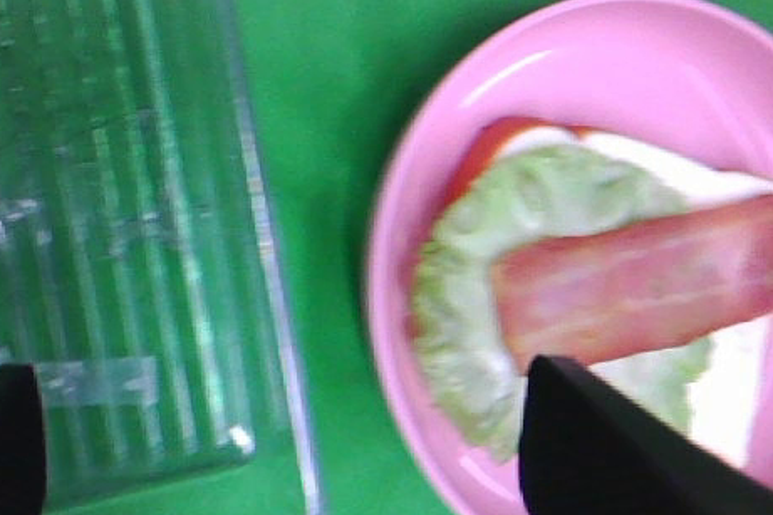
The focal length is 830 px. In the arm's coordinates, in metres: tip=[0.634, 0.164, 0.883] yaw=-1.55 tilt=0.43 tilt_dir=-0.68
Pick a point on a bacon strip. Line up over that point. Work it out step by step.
Bacon strip: at (654, 284)
Where the gripper would land: (136, 282)
Gap right in the picture ≈ 0.168 m
Gap up in the picture ≈ 0.000 m
Picture right, in the arm's axes = (cos(yaw), sin(yaw)) = (cos(-1.55), sin(-1.55)) = (0.021, -1.000)
Picture up, in the arm's axes = (-sin(yaw), cos(yaw)) = (1.000, 0.021)
Move = gap right × picture right + gap up × picture up = 0.168 × (0.021, -1.000) + 0.000 × (1.000, 0.021) = (0.004, -0.168) m
Goal = tip + move = (0.634, 0.164) + (0.004, -0.168) = (0.638, -0.004) m
Distance to move = √(0.004² + (-0.168)²) = 0.168 m
Lined up to begin with (within 0.02 m)? 0.168 ≥ 0.02, so no
